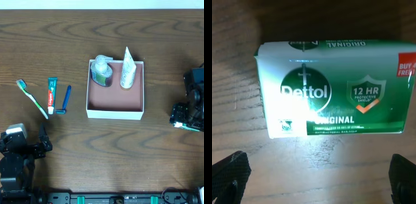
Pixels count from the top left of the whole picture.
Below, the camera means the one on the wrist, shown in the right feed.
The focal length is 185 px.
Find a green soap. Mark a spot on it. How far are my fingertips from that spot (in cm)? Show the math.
Where the fingertips would meet: pixel (315, 168), depth ≈ 9.5 cm
Green soap: pixel (338, 87), depth ≈ 10.0 cm
Ahead = object depth − fingertip depth = 10.0 − 9.5 = 0.5 cm
Right of the fingertips ≈ 1.2 cm
Down from the fingertips ≈ -4.2 cm
Straight-line distance = √(ahead² + right² + down²) = √(0.5² + 1.2² + (-4.2)²) = 4.4 cm
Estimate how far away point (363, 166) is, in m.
0.17
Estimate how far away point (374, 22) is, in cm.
11.2
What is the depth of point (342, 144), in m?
0.15
